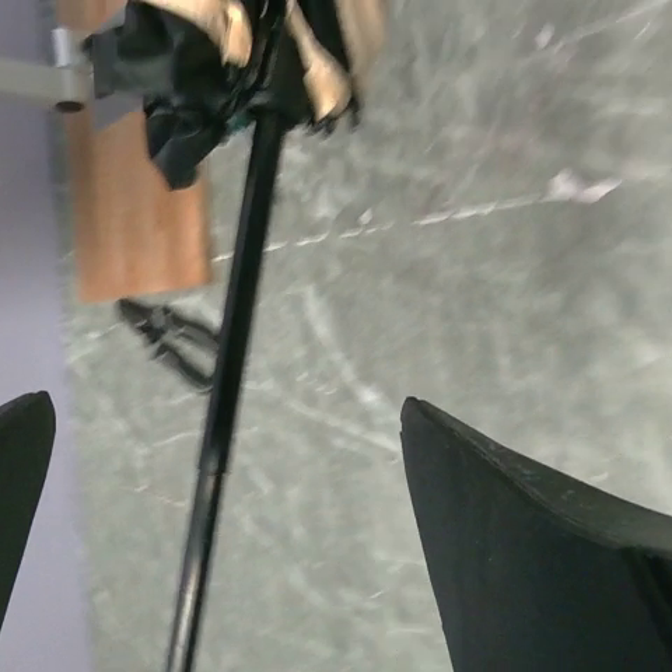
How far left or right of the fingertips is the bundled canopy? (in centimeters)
0.3 cm to the left.

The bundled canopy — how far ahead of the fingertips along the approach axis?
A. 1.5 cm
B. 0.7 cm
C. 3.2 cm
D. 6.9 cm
D

